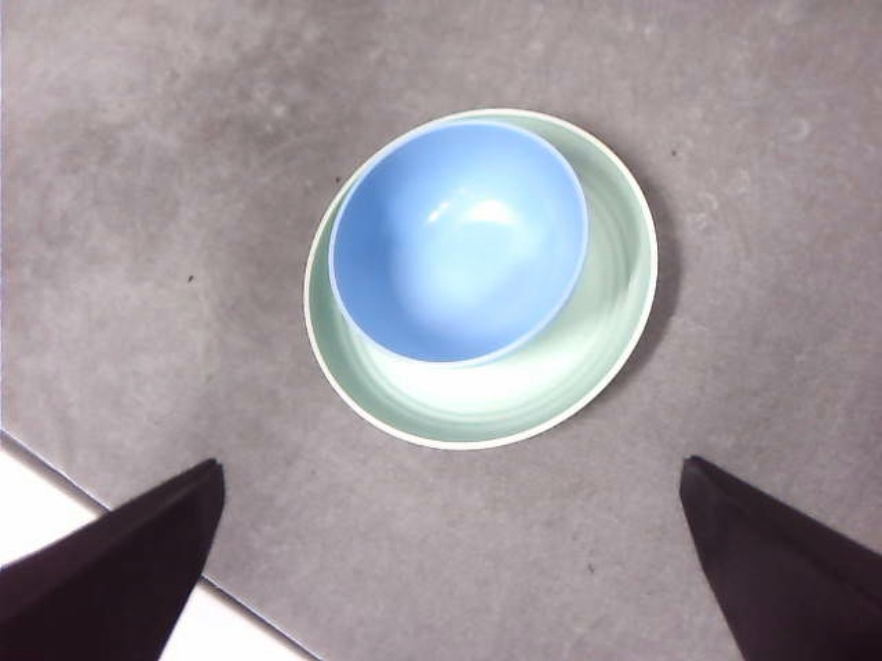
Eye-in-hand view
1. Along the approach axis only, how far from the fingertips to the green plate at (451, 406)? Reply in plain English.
Moving straight along its axis, the tool tip reaches the level of the green plate at (451, 406) after 8.0 inches.
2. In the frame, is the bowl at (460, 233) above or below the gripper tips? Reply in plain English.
In the frame, the bowl at (460, 233) is above the gripper tips.
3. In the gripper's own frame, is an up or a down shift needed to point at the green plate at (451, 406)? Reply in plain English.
To aim directly at the green plate at (451, 406), the end effector must shift, in its own frame, down.
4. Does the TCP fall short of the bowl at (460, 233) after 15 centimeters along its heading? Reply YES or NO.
YES
